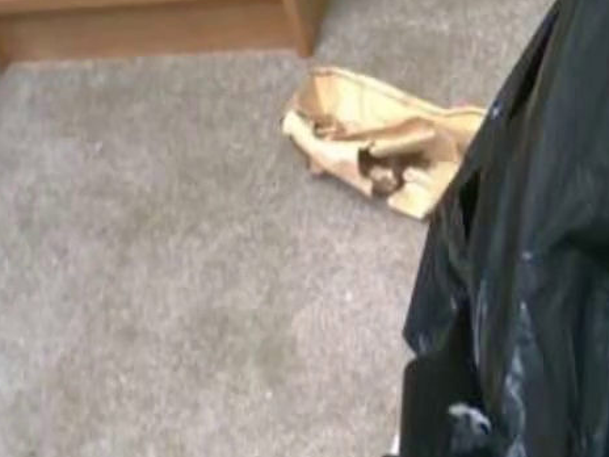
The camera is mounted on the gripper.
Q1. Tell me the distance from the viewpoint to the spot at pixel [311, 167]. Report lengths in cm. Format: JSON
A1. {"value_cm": 58.8}

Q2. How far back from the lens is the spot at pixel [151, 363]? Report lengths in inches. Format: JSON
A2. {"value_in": 21.1}

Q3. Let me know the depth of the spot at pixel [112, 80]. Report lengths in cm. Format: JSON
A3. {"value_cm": 75.6}

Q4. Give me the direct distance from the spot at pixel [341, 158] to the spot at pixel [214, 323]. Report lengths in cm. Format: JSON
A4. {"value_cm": 14.4}

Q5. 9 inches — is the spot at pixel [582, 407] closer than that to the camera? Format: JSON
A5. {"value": true}

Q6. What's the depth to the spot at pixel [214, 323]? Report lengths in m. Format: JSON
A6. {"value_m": 0.537}

